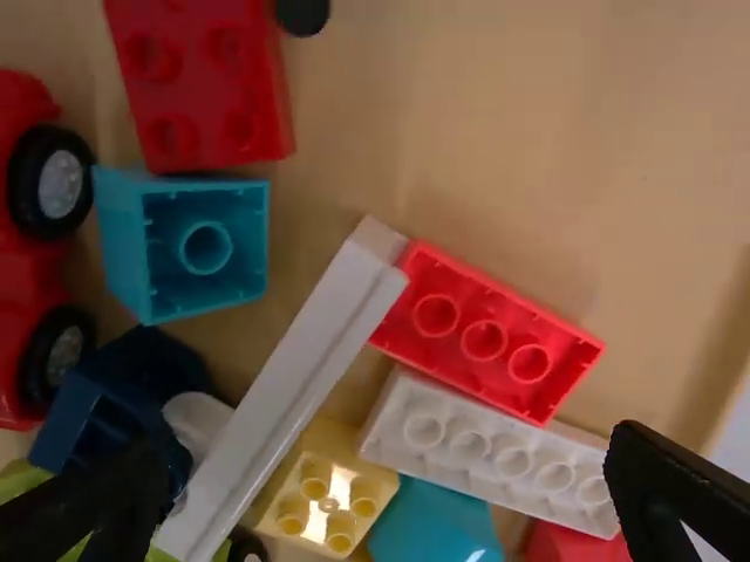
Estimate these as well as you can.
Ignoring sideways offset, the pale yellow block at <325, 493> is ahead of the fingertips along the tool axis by 2.5 centimeters.
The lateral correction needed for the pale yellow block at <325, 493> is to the left.
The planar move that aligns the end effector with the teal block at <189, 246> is 4.9 centimeters to the left and 3.2 centimeters up.
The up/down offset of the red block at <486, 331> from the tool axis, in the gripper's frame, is 0.3 centimeters up.
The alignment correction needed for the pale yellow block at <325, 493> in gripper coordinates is 1.8 centimeters to the left and 4.3 centimeters down.
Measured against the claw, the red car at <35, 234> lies left.
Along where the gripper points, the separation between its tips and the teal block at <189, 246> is 3.5 centimeters.
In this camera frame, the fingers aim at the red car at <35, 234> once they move up.
